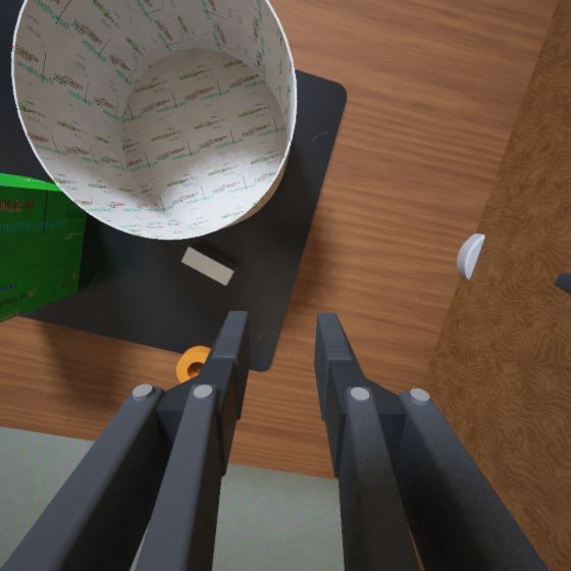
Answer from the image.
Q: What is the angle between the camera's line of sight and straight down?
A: 14 deg
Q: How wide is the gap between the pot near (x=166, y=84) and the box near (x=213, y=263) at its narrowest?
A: 22 mm
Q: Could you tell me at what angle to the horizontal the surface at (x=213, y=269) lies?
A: 0 deg
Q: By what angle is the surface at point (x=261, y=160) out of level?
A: 0 deg
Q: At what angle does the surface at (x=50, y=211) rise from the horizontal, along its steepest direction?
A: 90 deg
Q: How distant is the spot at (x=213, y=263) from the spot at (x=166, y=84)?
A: 228 mm
